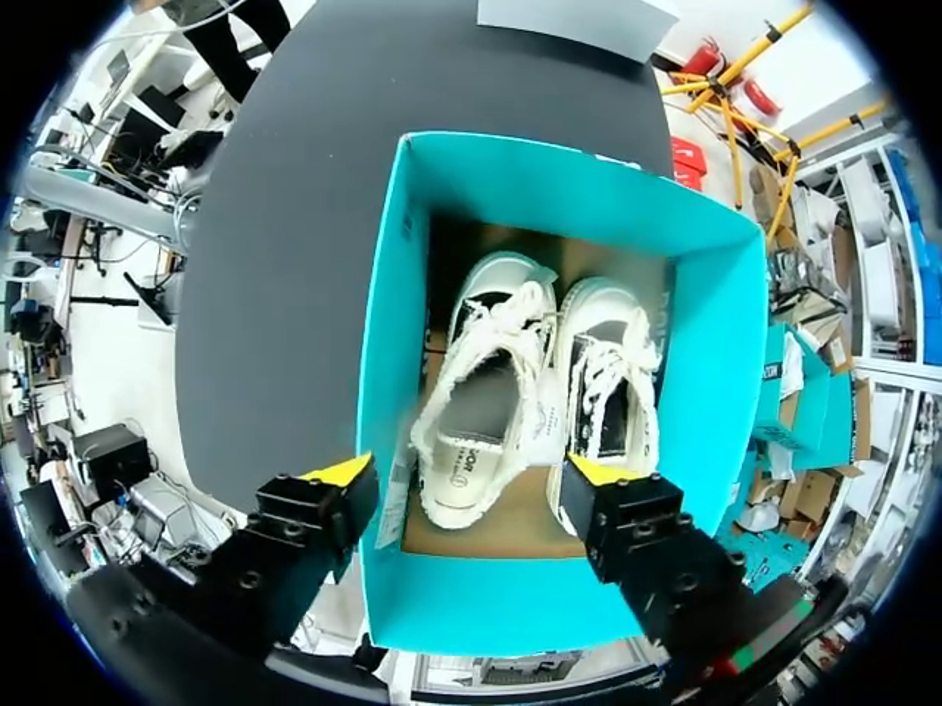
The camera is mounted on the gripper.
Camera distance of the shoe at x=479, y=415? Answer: Roughly 9.2 in from the viewpoint.
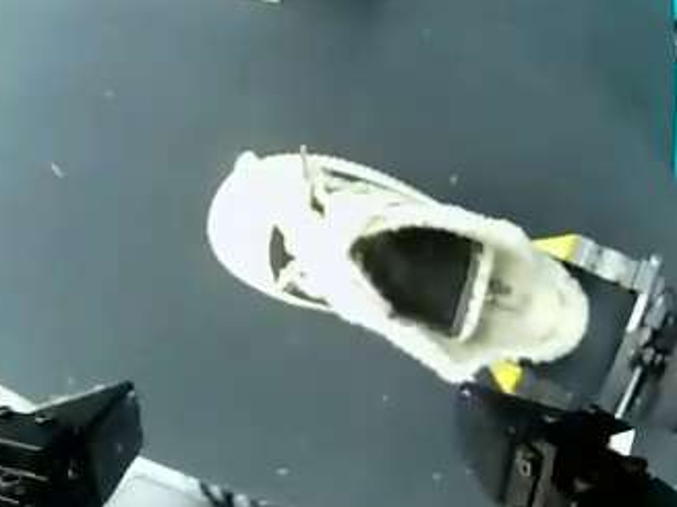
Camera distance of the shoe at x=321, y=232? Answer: Roughly 9.1 in from the viewpoint.
